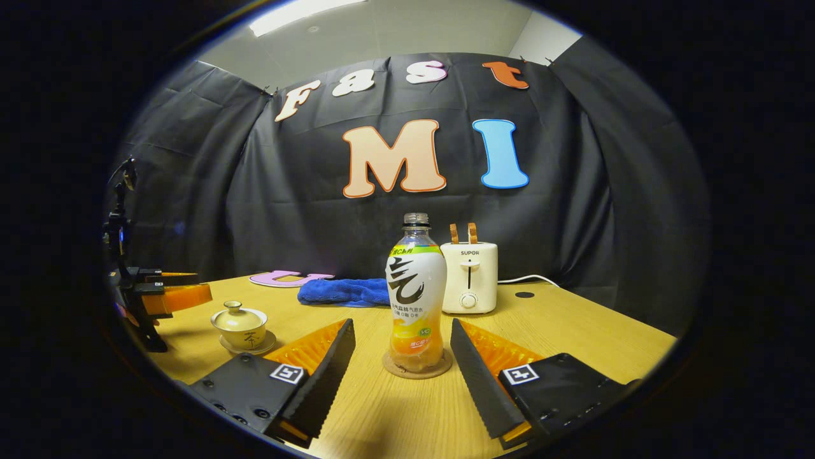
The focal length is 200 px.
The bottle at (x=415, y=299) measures 5.8cm across.
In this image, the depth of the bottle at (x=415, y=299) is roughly 19.5cm.
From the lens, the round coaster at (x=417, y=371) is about 19.9cm away.
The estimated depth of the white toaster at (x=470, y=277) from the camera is 41.4cm.
